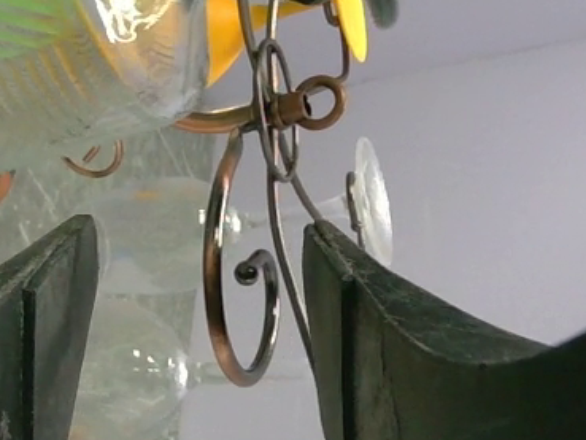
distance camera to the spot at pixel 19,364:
0.09 metres
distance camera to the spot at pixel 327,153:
0.87 metres
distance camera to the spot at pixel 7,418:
0.09 metres
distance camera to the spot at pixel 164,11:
0.11 metres
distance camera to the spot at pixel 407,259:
0.76 metres
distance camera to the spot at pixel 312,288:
0.14 metres
